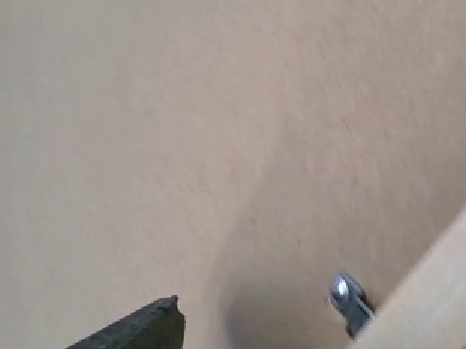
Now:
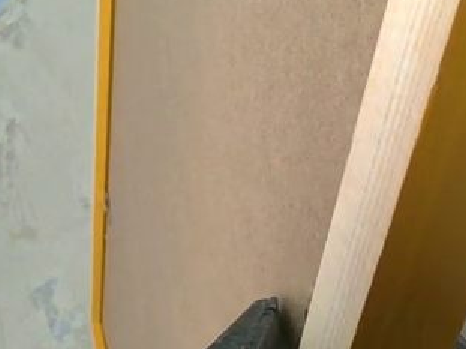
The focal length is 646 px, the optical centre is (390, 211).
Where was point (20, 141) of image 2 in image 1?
out of view
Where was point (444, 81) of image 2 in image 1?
moved
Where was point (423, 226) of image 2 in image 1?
moved
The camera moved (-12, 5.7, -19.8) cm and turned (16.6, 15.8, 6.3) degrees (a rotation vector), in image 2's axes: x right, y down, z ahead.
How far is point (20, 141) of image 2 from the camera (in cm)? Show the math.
Match in image 1: out of view, so can't triangulate
Depth ≈ 58.0 cm
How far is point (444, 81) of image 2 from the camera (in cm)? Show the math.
Match in image 1: it moved, so can't triangulate
Depth ≈ 7.7 cm
